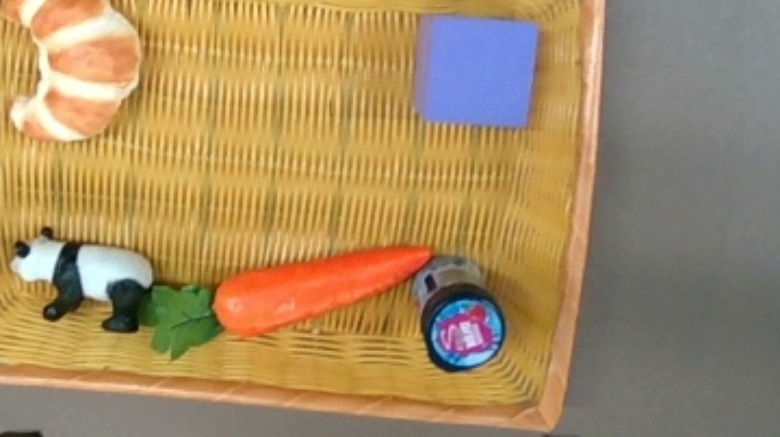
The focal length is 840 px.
Turn the image a quarter turn counterclockwise. Which of the cube at (475, 63) or the carrot would then be further left?
Answer:
The cube
Turning the camera which way, left or right, would succeed in moving the carrot toward the centre of the frame?
Answer:
Left
Which one would leave more free room on a small plate if set down on it, the small bottle at (460, 316) or the basket at (267, 143)?
Answer:
The small bottle
If a vertical crop line were drawn between the cube at (475, 63) and the croissant, which side, right or left, should you keep to retain the croissant?
Answer:
Left
After rotating the image 180 degrees, would the carrot be shown lower than the cube at (475, 63)?
Answer:
No
If the croissant were nudged away from the picture's centre line, which way would it travel, right or left?
Answer:
Left
